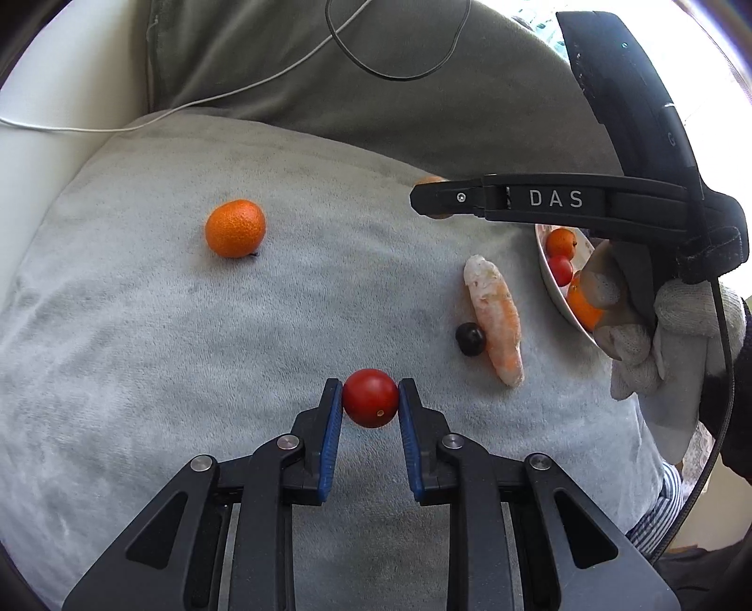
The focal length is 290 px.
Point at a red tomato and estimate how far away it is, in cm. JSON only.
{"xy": [369, 391], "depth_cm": 10.7}
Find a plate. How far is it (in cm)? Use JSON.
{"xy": [583, 251], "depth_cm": 30.7}
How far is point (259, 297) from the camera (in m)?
0.16
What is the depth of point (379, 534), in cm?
12.2
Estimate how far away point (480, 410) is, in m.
0.18
